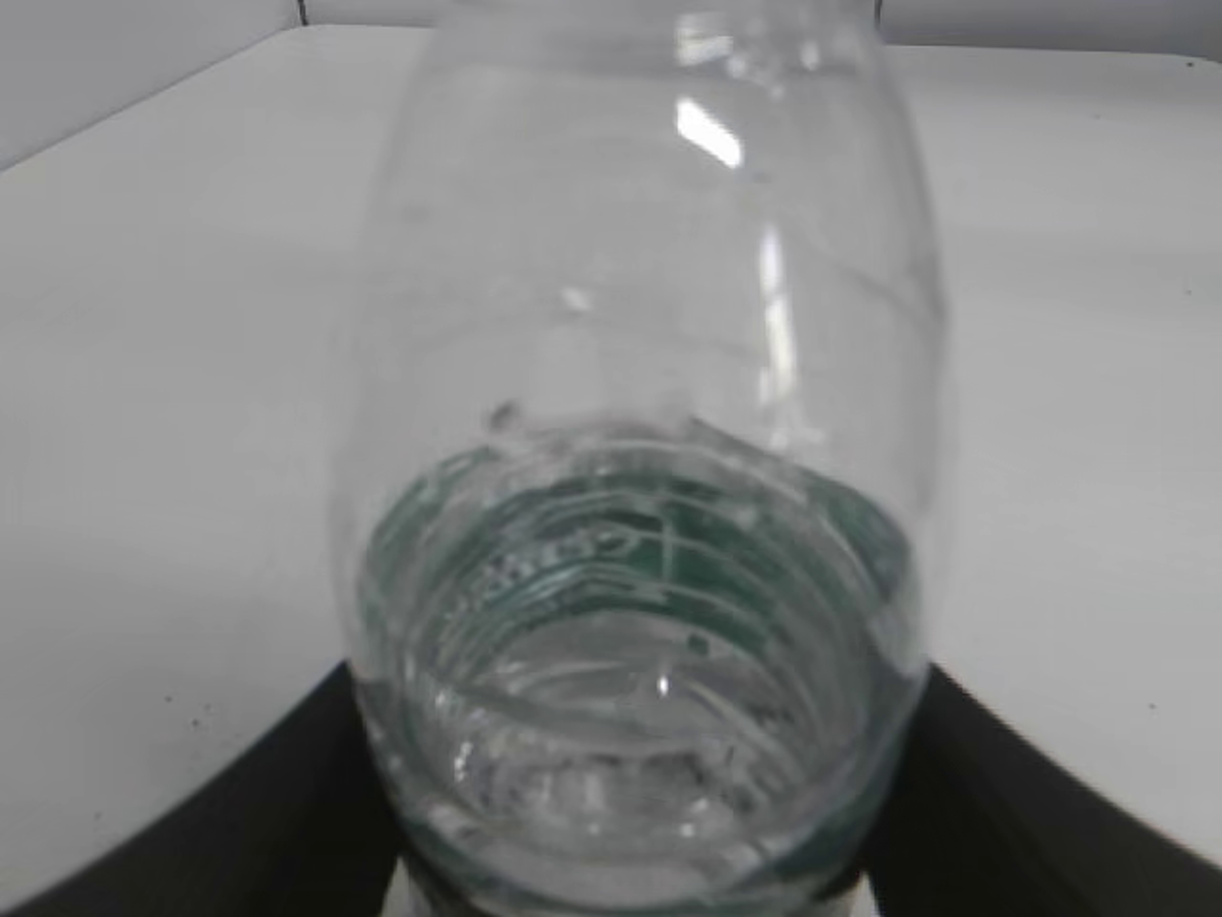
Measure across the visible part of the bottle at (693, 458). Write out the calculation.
Actual size ≈ 16.9 cm
Opposite edges: (338, 458), (936, 458)
Size in pixels = 936 - 338 = 598 px
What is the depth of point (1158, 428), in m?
0.267
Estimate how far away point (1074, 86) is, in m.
0.518
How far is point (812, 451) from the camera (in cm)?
26.4
